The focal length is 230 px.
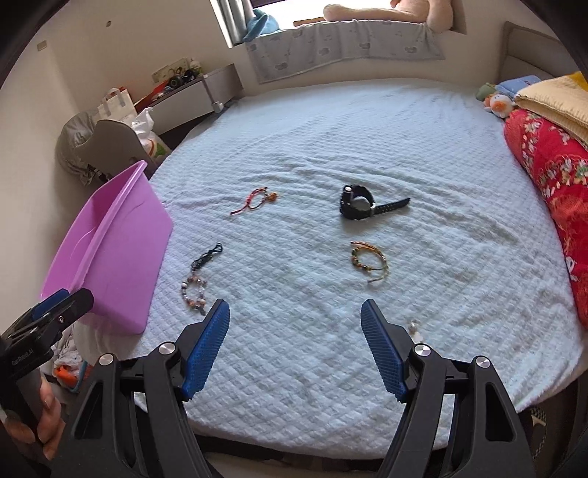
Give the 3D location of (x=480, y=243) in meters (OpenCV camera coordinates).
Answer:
(0.326, -0.013, 0.299)

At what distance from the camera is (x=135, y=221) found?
362 millimetres

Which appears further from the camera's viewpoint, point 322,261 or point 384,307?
point 322,261

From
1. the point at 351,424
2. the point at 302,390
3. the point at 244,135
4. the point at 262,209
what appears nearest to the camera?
the point at 351,424

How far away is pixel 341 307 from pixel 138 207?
0.42 meters

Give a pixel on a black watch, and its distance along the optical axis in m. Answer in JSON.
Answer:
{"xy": [362, 204], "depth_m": 0.408}

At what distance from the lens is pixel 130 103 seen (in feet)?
2.53

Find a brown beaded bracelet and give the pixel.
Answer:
[369, 261]

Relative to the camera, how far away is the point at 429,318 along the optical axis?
26.1cm

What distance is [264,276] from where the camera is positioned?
14.35 inches

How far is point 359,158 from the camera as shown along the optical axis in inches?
19.64

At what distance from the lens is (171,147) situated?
1.08m

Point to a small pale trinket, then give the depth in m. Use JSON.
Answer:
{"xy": [414, 327], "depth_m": 0.258}

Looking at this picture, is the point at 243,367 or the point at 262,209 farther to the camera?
the point at 262,209

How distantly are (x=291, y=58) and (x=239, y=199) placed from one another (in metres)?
1.10

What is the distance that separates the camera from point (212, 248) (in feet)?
1.41

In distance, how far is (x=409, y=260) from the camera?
31.9 centimetres

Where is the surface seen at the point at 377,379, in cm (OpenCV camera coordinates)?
(10.2, 15.9, 23.4)

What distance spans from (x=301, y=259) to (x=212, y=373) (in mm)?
230

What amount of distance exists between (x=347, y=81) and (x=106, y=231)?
1373 mm
